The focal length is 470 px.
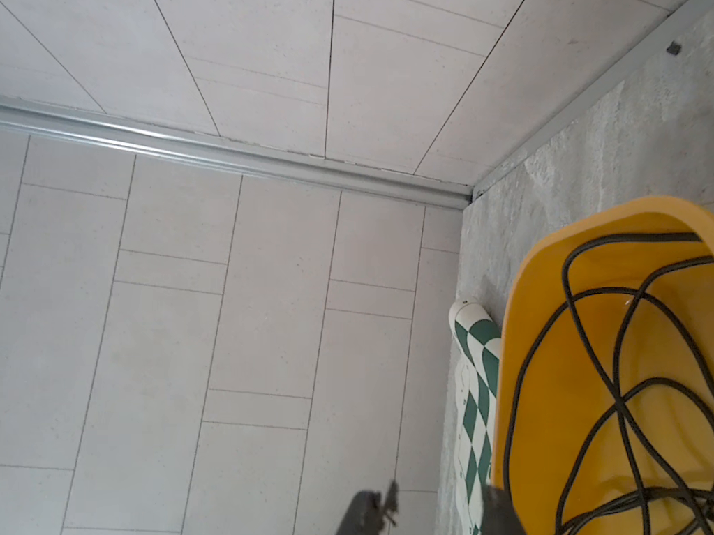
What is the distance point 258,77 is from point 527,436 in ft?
1.27

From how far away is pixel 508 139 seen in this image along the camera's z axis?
0.49 metres

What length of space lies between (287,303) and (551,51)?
44.4 cm

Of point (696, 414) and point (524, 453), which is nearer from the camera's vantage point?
point (696, 414)

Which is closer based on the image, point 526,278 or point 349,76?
point 526,278

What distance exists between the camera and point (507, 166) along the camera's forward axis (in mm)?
498

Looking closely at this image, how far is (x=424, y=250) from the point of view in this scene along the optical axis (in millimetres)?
667

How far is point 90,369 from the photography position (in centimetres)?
63.6

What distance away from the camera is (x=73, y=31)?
44.5 cm

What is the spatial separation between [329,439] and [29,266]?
0.42 m

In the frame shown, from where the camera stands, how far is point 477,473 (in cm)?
41.9

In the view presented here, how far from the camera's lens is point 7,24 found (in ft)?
1.50

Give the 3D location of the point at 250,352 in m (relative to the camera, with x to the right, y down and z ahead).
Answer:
(-0.131, 0.103, 0.645)

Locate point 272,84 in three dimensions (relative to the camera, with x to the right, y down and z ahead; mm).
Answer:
(-79, -167, 471)

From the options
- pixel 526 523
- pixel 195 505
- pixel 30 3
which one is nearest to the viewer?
pixel 526 523

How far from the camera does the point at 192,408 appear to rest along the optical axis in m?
0.64

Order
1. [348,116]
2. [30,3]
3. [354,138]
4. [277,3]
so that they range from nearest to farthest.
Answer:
[277,3] → [30,3] → [348,116] → [354,138]

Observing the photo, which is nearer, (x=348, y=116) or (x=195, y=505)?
(x=348, y=116)

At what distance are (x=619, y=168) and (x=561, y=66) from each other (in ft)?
0.38

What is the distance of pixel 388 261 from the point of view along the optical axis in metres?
0.66

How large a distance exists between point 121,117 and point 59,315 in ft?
0.78

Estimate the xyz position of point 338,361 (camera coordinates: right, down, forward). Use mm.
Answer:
(-19, 118, 649)

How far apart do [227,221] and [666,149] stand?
54.2 cm
